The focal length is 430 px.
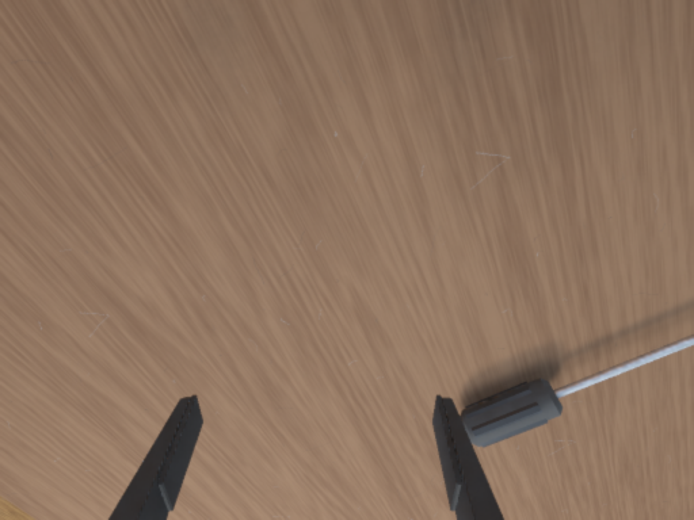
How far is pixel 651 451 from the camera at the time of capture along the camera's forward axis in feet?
0.87

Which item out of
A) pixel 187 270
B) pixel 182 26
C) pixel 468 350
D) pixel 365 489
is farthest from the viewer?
pixel 365 489

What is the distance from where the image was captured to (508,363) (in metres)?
0.22

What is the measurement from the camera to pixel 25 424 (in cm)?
23.8

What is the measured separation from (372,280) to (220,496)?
7.54 inches

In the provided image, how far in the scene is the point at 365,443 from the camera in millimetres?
254

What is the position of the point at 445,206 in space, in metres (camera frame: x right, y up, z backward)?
(0.041, 0.022, -0.177)

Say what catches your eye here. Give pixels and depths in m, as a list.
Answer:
- screwdriver (540, 401): 0.214 m

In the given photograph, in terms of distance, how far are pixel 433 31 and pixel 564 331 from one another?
15.5 cm

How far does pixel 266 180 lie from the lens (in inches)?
6.67

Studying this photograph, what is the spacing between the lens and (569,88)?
0.507 ft

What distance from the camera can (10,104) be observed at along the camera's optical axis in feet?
0.50

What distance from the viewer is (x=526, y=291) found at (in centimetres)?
20.1

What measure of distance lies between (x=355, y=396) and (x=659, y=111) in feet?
0.61

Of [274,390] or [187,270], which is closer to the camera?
[187,270]

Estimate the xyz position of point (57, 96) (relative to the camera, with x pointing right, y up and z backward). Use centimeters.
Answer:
(-10.3, 5.8, -15.2)

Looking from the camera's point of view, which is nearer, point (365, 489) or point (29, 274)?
point (29, 274)
